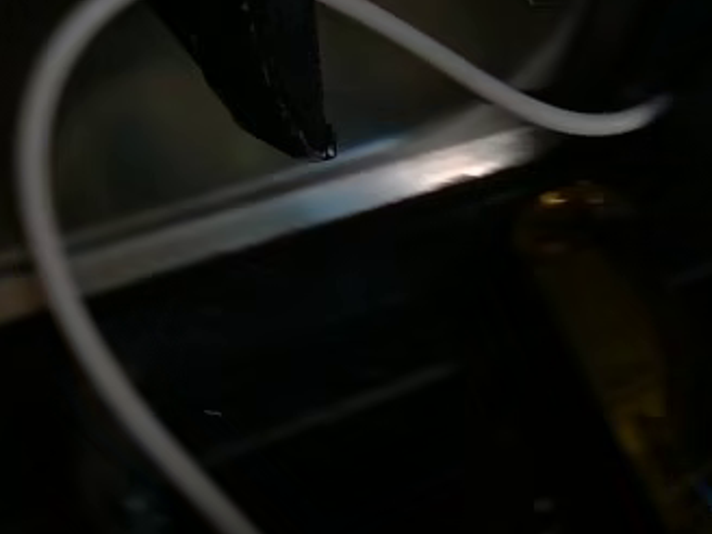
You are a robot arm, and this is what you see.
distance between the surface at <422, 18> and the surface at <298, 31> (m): 0.34
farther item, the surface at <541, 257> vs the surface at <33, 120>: surface at <541, 257>
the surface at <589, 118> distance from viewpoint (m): 0.41
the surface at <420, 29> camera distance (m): 0.42
